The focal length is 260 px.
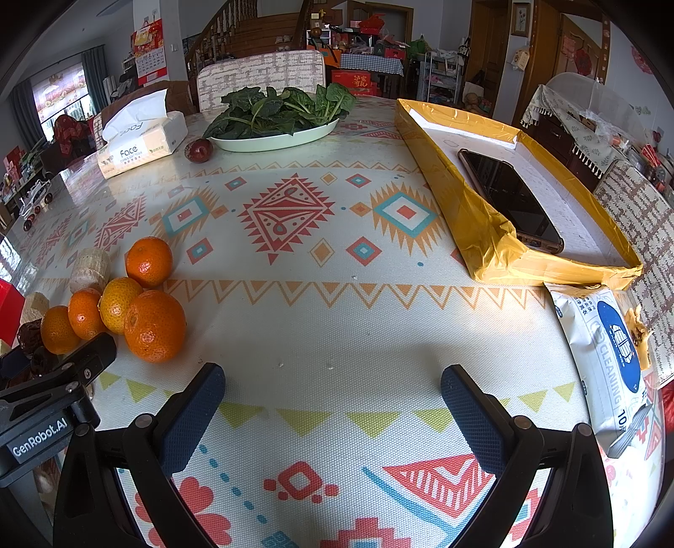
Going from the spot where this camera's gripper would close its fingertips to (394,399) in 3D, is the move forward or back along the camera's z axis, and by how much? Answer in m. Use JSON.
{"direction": "back", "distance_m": 0.021}

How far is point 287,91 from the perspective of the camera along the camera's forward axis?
0.782ft

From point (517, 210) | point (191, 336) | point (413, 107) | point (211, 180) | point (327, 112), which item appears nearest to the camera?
point (191, 336)

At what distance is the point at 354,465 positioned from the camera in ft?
0.30

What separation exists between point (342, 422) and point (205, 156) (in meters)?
0.30

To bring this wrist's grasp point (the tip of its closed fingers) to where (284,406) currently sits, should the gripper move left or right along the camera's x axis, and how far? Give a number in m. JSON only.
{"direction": "left", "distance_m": 0.023}

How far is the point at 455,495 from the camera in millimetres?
78

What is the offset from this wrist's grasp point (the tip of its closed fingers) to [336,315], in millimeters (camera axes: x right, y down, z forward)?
(1, -24, 6)

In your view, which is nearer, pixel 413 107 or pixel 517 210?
pixel 517 210

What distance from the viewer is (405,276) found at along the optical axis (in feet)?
0.49

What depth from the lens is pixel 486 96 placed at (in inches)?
80.96

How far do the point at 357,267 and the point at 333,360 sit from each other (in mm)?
60

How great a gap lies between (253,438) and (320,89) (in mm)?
333

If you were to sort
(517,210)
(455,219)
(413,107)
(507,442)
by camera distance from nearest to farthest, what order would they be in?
(507,442), (455,219), (517,210), (413,107)

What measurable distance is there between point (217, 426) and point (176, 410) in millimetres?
37

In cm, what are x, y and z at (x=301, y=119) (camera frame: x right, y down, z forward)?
(-3.4, -18.9, 23.9)

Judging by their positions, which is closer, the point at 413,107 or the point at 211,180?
the point at 211,180

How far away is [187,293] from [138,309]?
46mm

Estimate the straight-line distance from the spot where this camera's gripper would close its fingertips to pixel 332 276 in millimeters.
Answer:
50

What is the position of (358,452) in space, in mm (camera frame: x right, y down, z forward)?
(11, 69, 95)

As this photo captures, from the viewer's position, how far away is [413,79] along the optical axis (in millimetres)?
2616

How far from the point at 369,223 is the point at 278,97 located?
0.19 meters

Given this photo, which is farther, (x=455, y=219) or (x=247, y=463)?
(x=455, y=219)

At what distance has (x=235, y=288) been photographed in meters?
0.14

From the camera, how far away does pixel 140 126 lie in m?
0.24

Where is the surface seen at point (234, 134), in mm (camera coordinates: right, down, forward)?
(-117, -185, 250)

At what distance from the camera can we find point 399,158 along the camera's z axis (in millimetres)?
248
